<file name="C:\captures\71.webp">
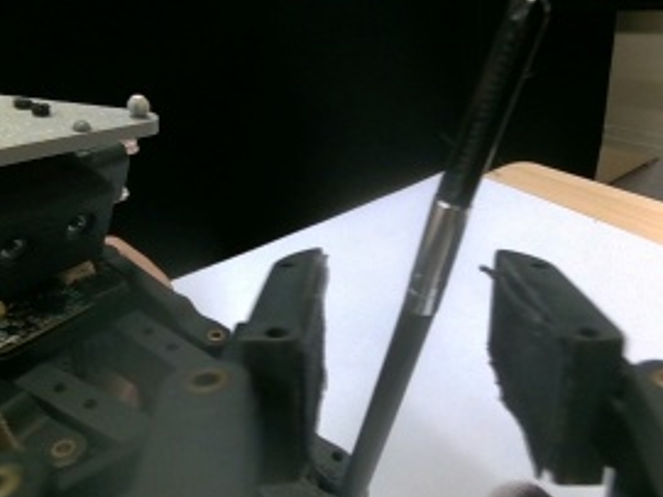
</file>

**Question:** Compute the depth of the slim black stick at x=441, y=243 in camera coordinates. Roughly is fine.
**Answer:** 3in.

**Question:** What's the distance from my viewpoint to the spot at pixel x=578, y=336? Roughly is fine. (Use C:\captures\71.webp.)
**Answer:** 3in.

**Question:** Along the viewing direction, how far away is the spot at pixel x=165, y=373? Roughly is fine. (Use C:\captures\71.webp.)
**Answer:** 6in.

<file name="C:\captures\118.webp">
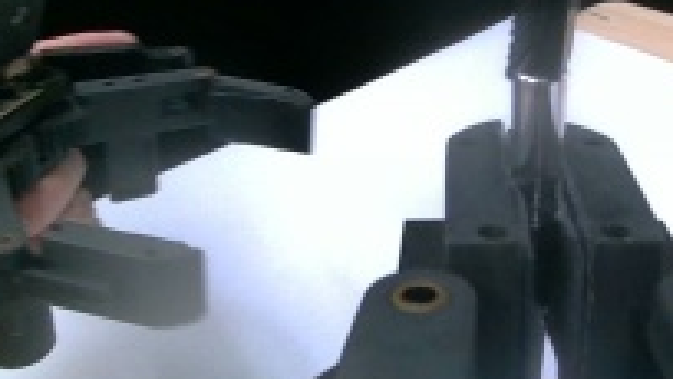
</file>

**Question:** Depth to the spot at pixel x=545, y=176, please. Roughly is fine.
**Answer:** 3in.

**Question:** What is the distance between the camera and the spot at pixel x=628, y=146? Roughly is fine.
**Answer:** 16in.

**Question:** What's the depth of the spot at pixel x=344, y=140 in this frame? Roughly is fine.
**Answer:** 20in.

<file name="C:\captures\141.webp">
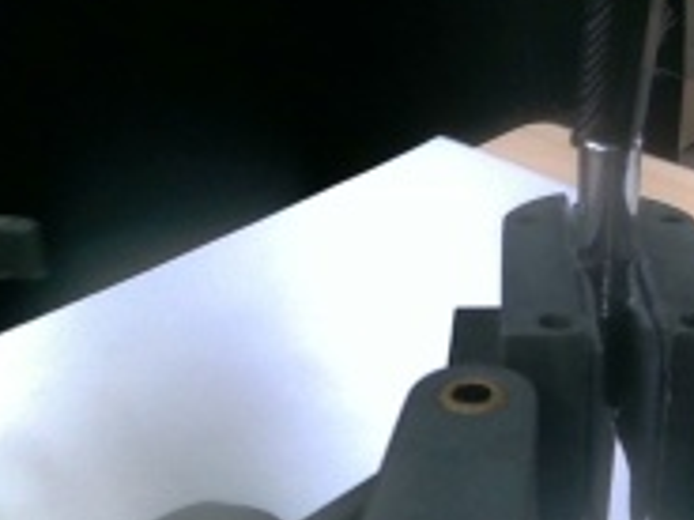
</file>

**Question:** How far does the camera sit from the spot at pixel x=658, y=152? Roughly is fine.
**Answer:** 55in.

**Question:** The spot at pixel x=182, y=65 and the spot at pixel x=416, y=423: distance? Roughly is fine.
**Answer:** 50in.

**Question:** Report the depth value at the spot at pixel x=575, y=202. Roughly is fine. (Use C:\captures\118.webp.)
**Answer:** 3in.

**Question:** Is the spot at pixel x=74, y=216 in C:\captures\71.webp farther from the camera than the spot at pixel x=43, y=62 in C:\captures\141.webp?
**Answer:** No.

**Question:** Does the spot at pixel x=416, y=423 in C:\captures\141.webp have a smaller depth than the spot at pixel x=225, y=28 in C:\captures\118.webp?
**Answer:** Yes.

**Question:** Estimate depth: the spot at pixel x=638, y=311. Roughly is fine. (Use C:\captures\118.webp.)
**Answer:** 3in.

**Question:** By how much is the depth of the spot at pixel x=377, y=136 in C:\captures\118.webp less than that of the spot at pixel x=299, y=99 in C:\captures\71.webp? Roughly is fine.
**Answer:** 25in.

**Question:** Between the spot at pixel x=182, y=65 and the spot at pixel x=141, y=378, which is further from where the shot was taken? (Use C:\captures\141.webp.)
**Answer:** The spot at pixel x=182, y=65.

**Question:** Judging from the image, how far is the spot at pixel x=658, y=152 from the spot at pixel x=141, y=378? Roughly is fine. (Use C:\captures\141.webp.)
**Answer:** 45in.

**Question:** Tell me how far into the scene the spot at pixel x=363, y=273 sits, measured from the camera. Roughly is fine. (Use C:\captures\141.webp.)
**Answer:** 20in.

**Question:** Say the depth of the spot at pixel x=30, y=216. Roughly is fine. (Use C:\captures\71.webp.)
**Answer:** 5in.

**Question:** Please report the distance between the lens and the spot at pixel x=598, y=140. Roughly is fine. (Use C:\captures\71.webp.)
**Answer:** 49in.

